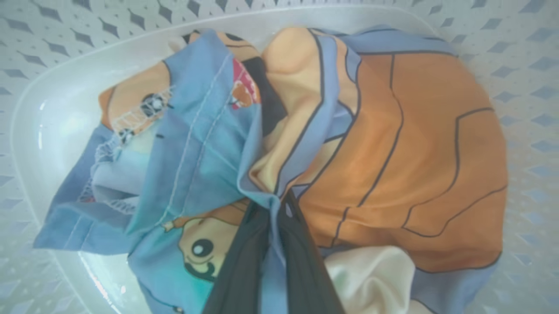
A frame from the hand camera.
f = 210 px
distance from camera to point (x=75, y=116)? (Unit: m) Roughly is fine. 0.10 metres
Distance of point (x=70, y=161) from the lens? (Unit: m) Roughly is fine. 0.11 metres
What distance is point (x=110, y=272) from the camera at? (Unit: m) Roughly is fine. 0.12 metres
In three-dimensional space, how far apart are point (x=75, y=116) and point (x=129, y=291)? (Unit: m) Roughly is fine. 0.11 metres
